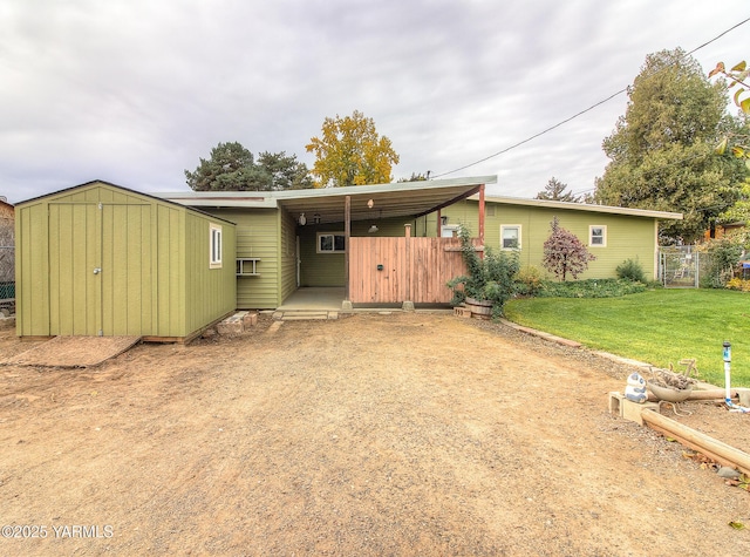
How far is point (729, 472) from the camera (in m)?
2.07
